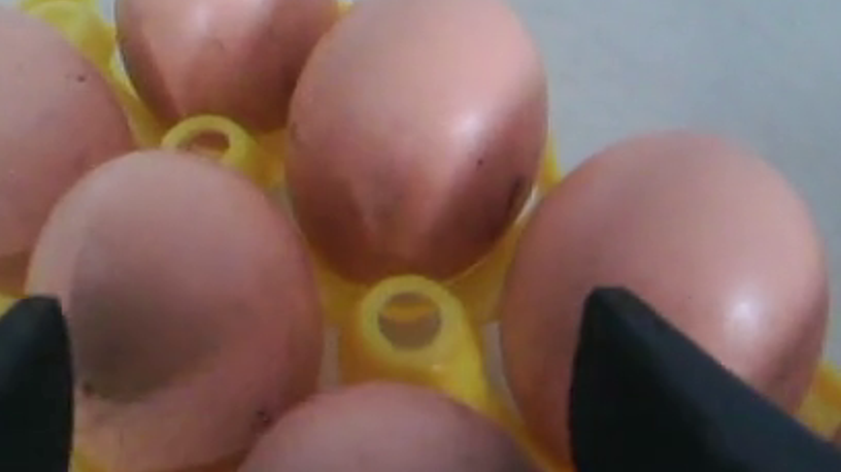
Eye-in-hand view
Question: distance left right from fingers to the larger egg located at (681, 217) in meters?
Answer: right 0.046m

Question: What advance is still needed to bring the fingertips level with the larger egg located at (681, 217) in meters?
Answer: 0.014m

